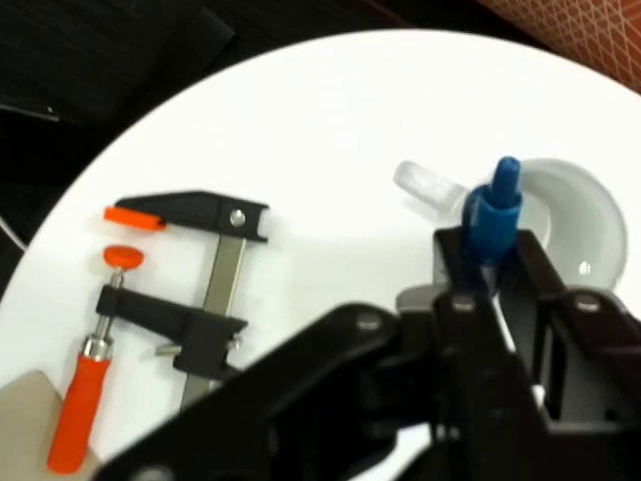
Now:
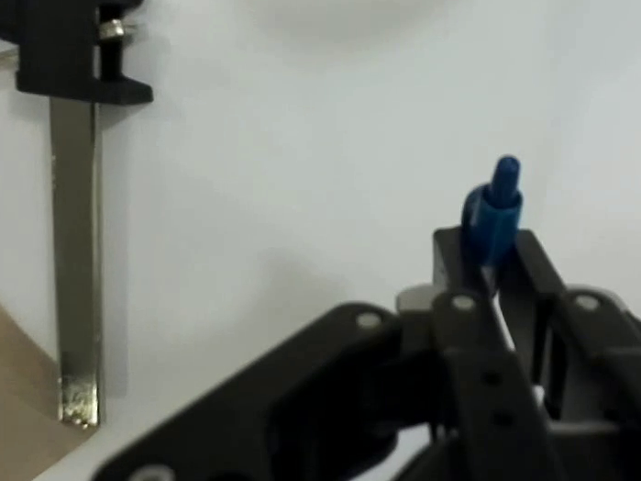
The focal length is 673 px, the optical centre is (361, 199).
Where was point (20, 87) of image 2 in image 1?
[174, 365]
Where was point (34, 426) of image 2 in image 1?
out of view
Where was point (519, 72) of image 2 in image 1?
hidden
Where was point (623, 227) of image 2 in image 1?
hidden
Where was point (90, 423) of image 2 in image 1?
out of view
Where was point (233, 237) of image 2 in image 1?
hidden
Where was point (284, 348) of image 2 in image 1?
on the gripper
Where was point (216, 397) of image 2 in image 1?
on the gripper
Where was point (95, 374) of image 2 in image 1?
out of view
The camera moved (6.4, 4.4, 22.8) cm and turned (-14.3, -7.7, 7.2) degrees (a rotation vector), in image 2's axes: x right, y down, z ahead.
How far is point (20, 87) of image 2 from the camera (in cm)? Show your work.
In image 1: (174, 365)
Lens distortion: small
With the camera's turn undone = (174, 365) rotated by (14.3, 7.7, -7.2) degrees = (284, 207)
Shift in x = 284 − 20 = 264 px
Pixels from centre = 284 − 361 = -77 px
Depth = (focal length × move right − pixels from centre × move ahead) / shift = (673 × 6.4 − (-77) × 22.8) / 264 = (4307.2 − (-1755.6)) / 264 = 6062.8 / 264 = 23.0 cm
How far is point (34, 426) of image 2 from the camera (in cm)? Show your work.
In image 1: out of view, so can't triangulate
Depth by eye ≈ 27.8 cm
